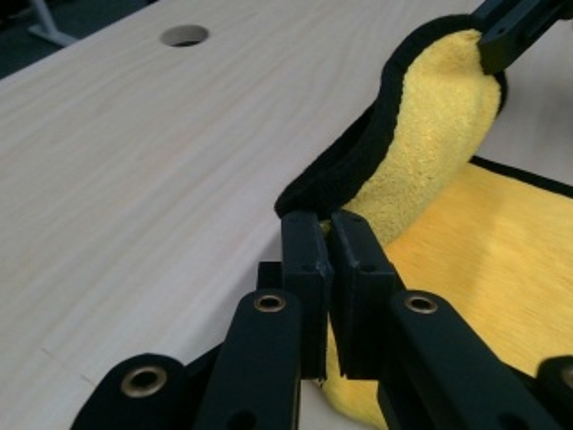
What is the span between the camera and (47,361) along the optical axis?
183mm

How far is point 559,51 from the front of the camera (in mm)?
372

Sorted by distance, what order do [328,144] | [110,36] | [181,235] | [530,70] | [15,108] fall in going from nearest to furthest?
[181,235], [328,144], [15,108], [530,70], [110,36]

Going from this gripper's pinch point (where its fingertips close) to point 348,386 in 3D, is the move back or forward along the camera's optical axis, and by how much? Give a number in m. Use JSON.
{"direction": "forward", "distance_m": 0.055}

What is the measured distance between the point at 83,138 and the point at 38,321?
0.482ft

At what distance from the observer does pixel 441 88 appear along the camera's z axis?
0.587 feet

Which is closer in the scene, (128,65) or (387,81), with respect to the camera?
(387,81)

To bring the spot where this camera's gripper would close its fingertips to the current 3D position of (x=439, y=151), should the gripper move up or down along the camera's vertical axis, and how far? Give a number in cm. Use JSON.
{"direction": "up", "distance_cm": 3.6}

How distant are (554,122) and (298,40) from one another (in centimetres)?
23.8

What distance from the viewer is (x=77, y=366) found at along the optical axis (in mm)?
181

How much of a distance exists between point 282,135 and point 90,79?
0.187m

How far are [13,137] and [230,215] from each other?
0.614 ft

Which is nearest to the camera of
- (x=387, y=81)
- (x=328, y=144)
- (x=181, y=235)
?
(x=387, y=81)

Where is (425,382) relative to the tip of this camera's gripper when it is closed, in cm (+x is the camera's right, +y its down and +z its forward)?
(1.1, 1.7, -5.7)

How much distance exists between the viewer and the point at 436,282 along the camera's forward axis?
0.206 meters

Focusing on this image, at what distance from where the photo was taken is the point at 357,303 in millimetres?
76

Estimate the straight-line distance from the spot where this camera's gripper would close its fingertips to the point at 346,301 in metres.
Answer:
0.036

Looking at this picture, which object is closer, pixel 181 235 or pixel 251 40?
pixel 181 235

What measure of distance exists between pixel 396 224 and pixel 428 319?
0.109 m

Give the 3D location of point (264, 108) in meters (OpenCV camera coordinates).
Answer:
(-0.018, -0.086, 0.313)

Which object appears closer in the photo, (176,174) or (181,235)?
(181,235)

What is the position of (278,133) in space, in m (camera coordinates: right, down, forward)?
(-0.006, -0.061, 0.291)

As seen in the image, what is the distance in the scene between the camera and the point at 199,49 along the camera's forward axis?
37.5cm

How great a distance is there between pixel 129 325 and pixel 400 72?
0.577 feet

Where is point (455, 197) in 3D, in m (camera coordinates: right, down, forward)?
(0.107, -0.011, 0.245)

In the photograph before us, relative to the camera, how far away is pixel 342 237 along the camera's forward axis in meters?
0.090

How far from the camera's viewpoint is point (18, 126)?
0.979ft
